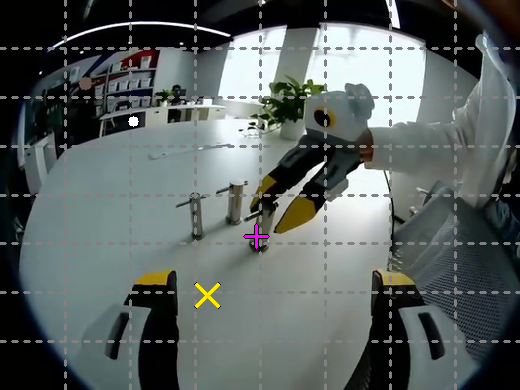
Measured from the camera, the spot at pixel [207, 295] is 148 millimetres away.
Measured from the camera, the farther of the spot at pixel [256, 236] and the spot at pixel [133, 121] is the spot at pixel [133, 121].
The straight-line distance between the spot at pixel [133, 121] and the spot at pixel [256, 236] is 3789 millimetres.
